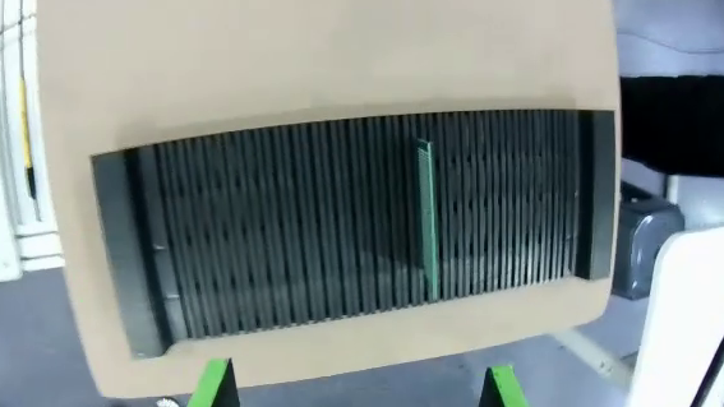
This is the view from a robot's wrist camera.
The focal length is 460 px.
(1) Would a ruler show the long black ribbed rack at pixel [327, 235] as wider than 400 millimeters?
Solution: no
